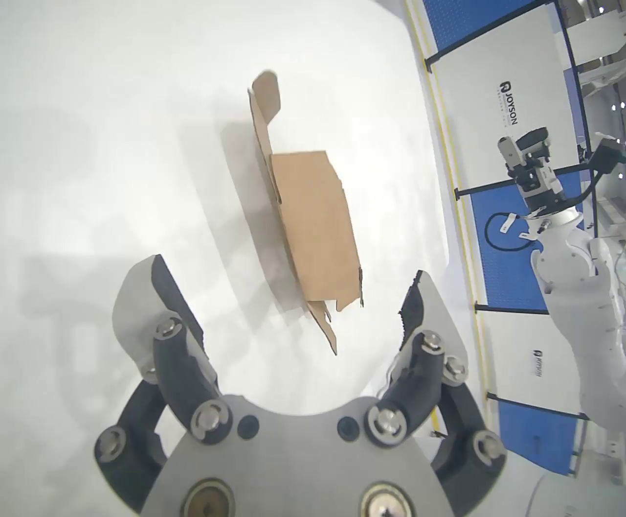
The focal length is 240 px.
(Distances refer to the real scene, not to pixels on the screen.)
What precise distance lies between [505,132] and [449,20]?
4.077ft

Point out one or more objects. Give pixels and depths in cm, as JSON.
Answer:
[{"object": "carton", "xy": [309, 236], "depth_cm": 19.2}]

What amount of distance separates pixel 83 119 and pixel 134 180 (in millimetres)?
45

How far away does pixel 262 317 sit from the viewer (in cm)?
22.4

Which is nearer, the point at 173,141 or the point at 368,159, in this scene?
the point at 173,141

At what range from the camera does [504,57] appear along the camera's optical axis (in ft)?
6.185

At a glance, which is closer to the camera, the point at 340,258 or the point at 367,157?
the point at 340,258

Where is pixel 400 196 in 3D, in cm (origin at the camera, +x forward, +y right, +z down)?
(43.6, 19.1, -12.4)

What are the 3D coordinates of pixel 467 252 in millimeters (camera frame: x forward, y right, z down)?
(2741, 2020, -121)

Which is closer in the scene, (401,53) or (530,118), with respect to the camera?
(401,53)

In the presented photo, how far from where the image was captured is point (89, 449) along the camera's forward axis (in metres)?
0.133

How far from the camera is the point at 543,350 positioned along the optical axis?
2463 millimetres

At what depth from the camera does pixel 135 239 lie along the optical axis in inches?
6.11

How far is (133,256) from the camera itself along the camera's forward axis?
15.5 centimetres

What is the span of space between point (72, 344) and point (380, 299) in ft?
1.190

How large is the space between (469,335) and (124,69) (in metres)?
3.524

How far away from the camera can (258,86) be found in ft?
0.521

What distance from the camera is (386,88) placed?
1.351 ft
